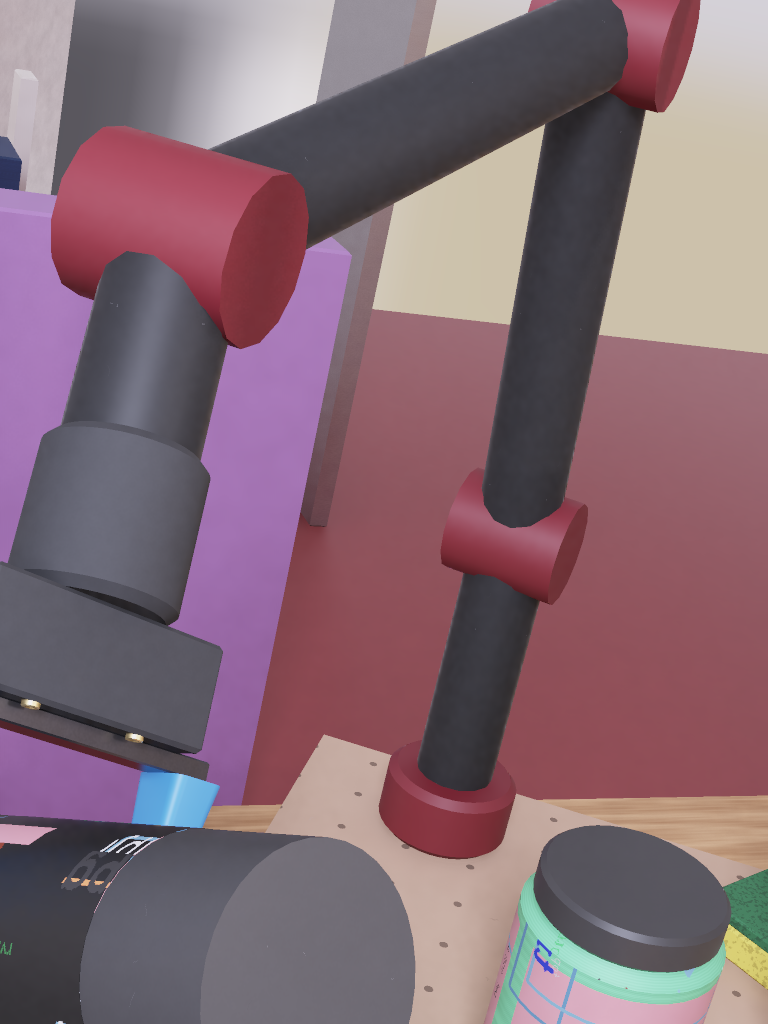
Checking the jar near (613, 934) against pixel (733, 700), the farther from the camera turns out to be pixel (733, 700).
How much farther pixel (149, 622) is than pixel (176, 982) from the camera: 12.0cm.
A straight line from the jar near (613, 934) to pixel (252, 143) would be 29.7cm long.
